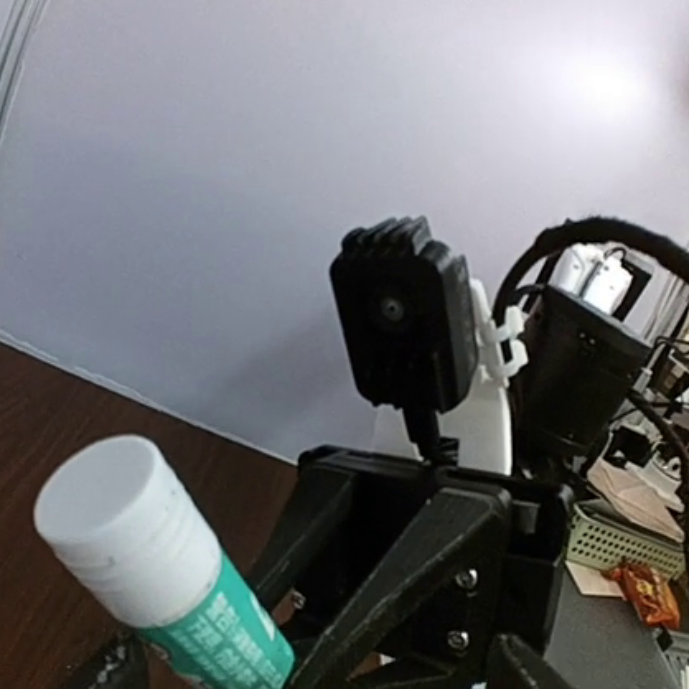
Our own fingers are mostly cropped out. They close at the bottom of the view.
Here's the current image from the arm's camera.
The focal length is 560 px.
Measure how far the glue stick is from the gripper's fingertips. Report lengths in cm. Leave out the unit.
4.9
